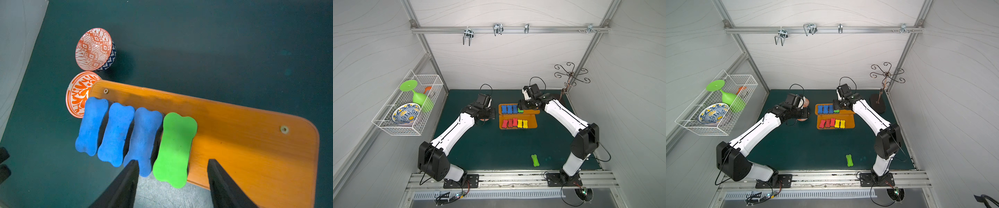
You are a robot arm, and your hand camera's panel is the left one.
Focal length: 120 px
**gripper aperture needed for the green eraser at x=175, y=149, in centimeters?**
~3.5 centimeters

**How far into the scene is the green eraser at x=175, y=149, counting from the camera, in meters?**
~0.133 meters

